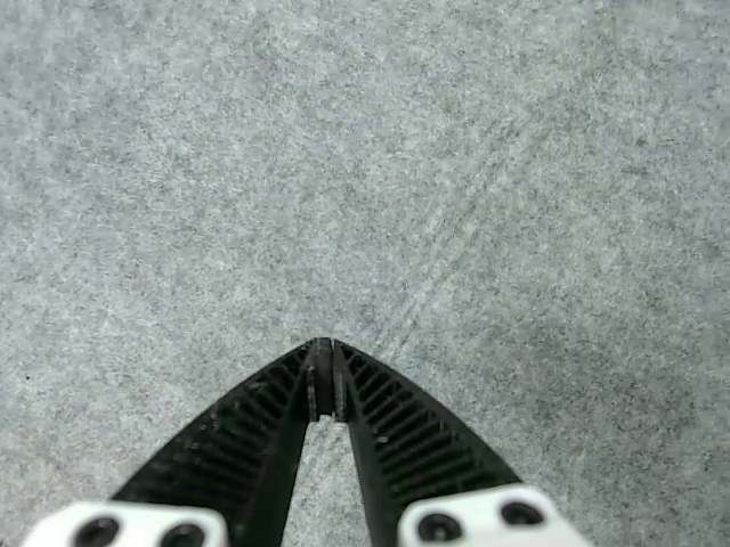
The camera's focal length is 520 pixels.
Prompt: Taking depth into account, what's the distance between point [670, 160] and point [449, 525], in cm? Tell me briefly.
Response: The Euclidean distance from point [670, 160] to point [449, 525] measures 21.7 cm.

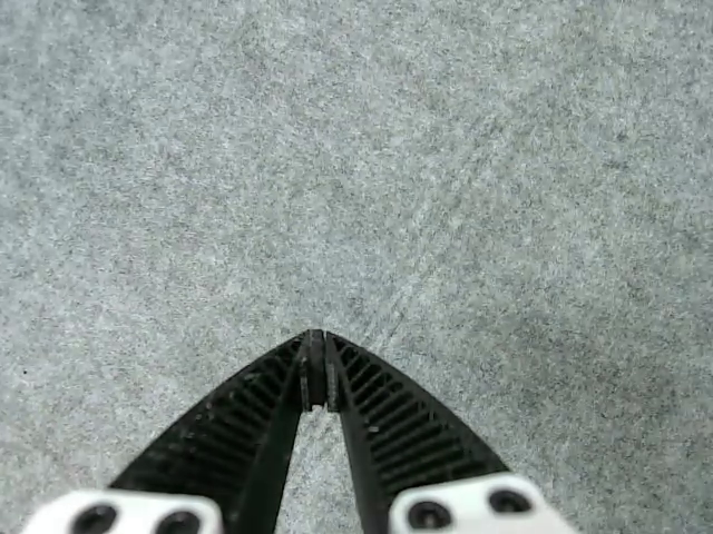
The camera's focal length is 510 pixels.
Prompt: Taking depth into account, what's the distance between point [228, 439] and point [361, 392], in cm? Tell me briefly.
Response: The Euclidean distance from point [228, 439] to point [361, 392] measures 2.9 cm.

